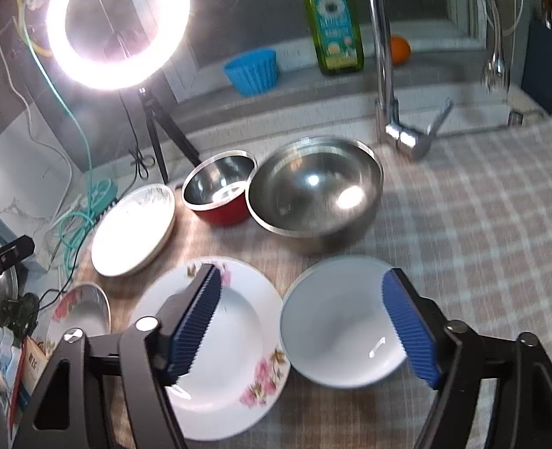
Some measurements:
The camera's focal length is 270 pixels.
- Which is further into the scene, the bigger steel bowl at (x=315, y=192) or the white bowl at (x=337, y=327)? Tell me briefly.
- The bigger steel bowl sits farther back.
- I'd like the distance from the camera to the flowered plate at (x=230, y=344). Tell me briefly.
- About 259 millimetres from the camera.
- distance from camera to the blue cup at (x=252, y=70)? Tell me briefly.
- Close to 447 millimetres.
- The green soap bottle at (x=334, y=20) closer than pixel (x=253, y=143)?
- Yes.
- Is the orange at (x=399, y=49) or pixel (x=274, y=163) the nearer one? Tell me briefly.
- Pixel (x=274, y=163).
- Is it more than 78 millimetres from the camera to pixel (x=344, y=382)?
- Yes.
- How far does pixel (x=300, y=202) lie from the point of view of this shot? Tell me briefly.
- It's roughly 318 millimetres from the lens.
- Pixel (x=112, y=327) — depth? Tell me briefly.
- It's 320 millimetres away.
